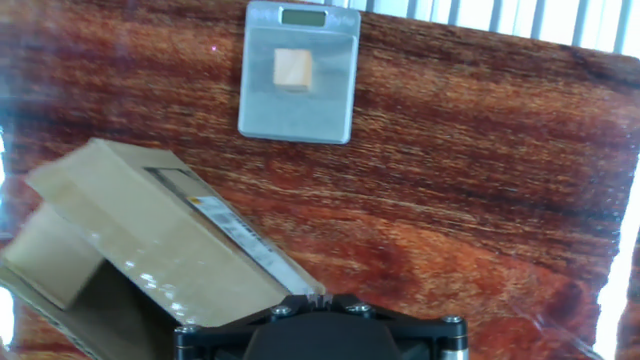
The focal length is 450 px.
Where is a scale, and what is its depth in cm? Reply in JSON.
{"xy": [301, 35], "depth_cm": 42.9}
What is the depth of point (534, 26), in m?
0.435
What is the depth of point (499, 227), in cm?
44.4
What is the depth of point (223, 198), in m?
0.445
